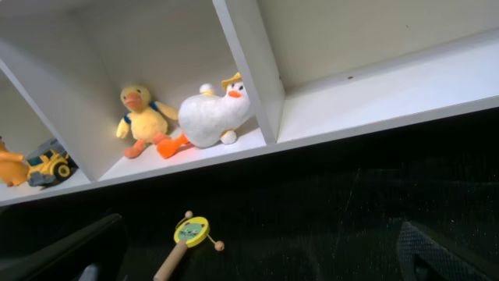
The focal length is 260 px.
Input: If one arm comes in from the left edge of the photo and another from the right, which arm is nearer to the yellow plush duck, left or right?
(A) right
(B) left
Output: B
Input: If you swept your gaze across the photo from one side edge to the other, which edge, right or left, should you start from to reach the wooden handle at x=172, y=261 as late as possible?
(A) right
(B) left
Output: A
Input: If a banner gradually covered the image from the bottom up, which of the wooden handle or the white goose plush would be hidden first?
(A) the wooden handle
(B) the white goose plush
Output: A
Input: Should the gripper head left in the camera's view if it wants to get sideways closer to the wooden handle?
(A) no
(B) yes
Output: B
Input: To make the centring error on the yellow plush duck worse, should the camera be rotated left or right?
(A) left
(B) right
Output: B
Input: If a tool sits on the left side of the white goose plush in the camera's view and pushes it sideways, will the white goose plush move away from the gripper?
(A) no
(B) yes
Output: A
